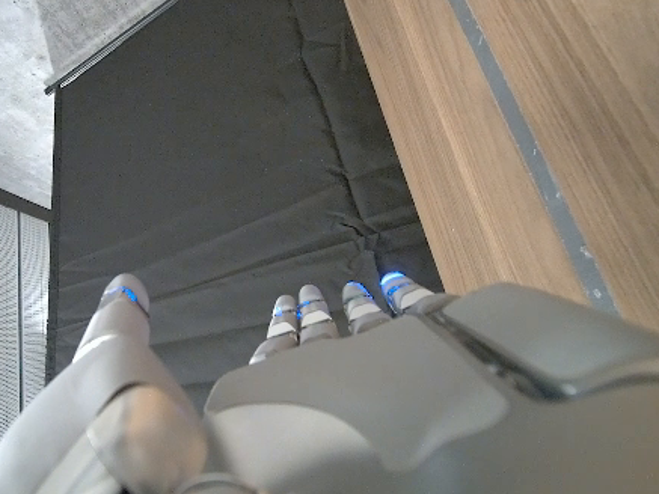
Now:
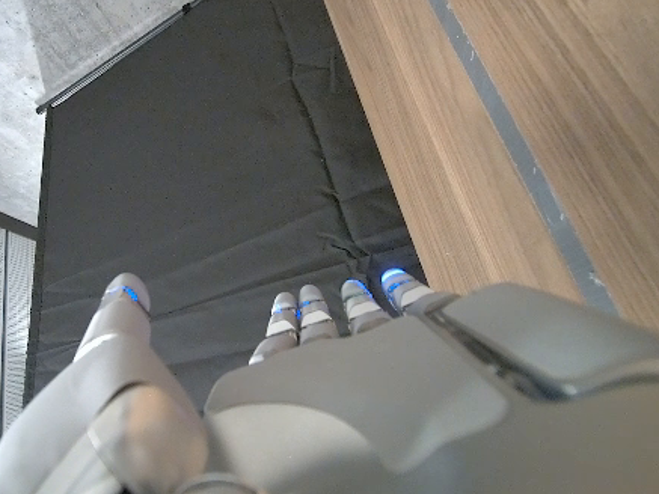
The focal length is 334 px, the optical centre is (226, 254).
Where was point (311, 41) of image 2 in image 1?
[321, 16]
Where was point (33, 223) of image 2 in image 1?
[46, 205]
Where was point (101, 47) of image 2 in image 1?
[109, 25]
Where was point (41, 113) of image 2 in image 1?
[50, 94]
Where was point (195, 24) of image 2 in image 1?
[203, 0]
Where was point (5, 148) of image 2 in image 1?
[15, 130]
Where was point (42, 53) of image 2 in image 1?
[50, 32]
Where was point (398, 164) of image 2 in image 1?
[408, 144]
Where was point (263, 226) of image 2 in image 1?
[273, 205]
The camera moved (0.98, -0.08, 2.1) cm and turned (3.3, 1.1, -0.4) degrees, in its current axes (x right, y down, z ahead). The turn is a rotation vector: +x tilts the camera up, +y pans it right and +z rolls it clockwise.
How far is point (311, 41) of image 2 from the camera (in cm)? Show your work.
In image 1: (321, 16)
Lens distortion: small, but non-square pixels can throw off triangulation
Estimated depth ≈ 71.1 cm
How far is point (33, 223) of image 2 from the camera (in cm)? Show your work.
In image 1: (46, 205)
Lens distortion: small
With the camera's turn undone = (46, 205) rotated by (-3.3, -1.1, 0.4) degrees = (39, 223)
Disparity in x = 39 − 33 = 6 px, too small to triangulate
Estimated depth ≈ 182.5 cm
